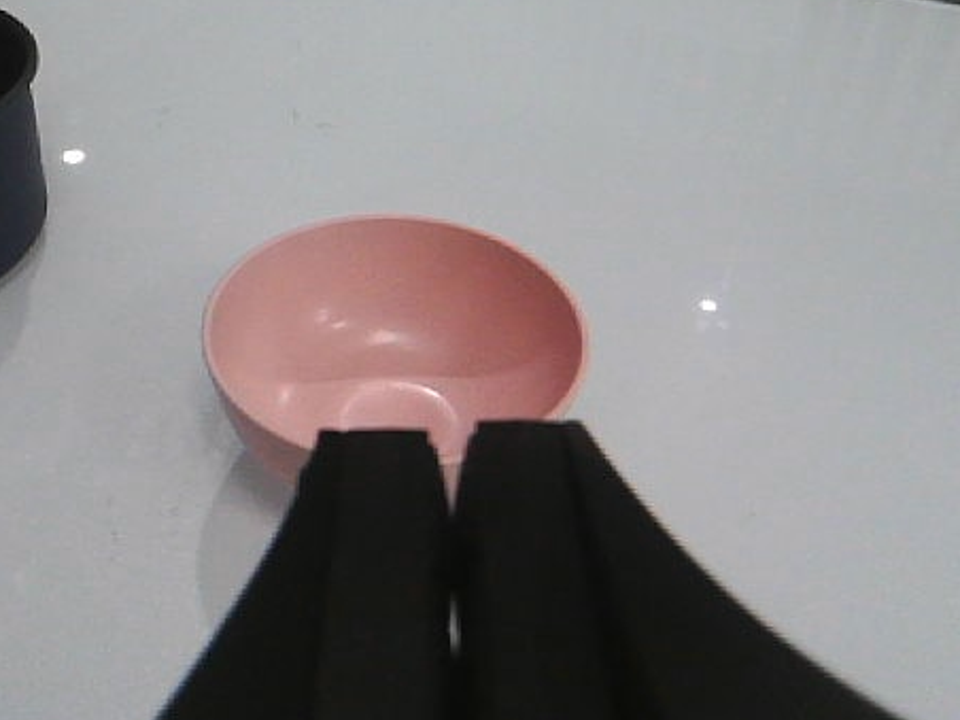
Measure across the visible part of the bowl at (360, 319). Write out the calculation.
True size ≈ 13.0 cm
Edge pixels: (204, 348), (585, 348)
Apparent size = 585 - 204 = 381 px
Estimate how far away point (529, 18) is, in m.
0.745
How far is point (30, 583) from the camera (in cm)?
33.4
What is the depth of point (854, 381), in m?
0.444
